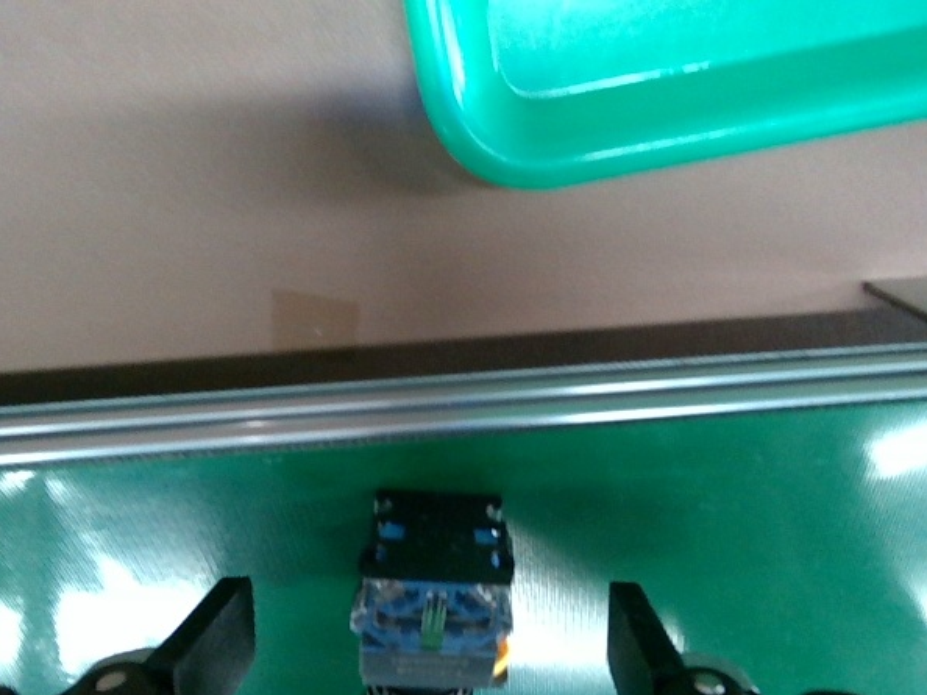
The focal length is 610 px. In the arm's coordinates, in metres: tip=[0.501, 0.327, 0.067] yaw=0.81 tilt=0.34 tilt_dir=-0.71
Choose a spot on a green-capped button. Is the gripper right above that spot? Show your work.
Green-capped button: at (431, 603)
Spot straight below the gripper: (437, 597)
Error right in the picture ≈ 0.000 m
Error up in the picture ≈ 0.012 m
Picture right, in the arm's axes = (cos(yaw), sin(yaw)) = (cos(0.81), sin(0.81)) = (0.689, 0.724)
Picture up, in the arm's axes = (-sin(yaw), cos(yaw)) = (-0.724, 0.689)
Move = error right × picture right + error up × picture up = 0.000 × (0.689, 0.724) + 0.012 × (-0.724, 0.689) = (-0.009, 0.008) m
Target = tip + move = (0.501, 0.327) + (-0.009, 0.008) = (0.492, 0.335) m
Length of the move = √((-0.009)² + 0.008²) = 0.012 m
Lined up (within 0.02 m)? 0.012 < 0.02, so yes
